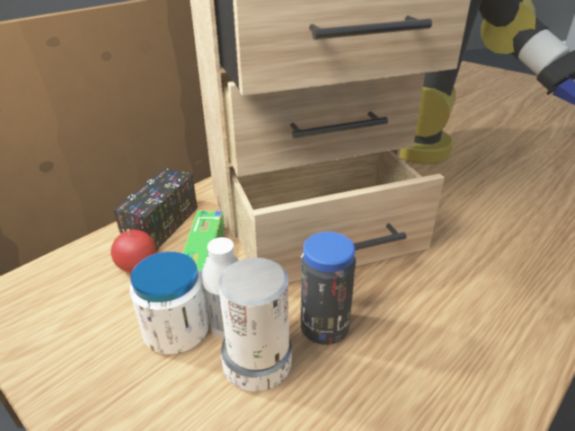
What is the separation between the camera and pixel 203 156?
130.3cm

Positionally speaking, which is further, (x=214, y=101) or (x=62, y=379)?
(x=214, y=101)

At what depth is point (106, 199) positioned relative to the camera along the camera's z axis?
1.124 m

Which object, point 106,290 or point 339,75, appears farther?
point 106,290

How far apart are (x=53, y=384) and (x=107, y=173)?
65.0 cm

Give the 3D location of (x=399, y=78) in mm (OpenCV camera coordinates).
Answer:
(160, -196, 650)

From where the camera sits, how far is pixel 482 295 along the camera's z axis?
0.659 metres

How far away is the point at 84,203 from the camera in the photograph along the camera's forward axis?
1.083m

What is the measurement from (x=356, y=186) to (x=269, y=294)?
42.6cm

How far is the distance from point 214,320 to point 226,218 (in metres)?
0.241

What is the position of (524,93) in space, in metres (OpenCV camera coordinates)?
(0.695, -0.357, 1.335)

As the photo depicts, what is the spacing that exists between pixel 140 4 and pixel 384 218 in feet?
2.418

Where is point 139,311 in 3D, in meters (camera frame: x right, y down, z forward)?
(-0.176, 0.114, 0.541)

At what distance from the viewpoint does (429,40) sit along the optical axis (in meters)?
0.559

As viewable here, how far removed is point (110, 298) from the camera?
662 mm

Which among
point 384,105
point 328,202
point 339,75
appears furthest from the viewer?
point 384,105

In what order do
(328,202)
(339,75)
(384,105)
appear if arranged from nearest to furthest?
(339,75), (328,202), (384,105)

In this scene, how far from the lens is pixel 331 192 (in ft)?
2.722

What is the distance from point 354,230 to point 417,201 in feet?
0.341

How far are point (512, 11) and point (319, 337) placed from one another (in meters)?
0.751

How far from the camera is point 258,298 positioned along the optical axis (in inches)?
18.01

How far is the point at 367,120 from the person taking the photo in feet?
2.075

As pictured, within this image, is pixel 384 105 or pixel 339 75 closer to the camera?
pixel 339 75
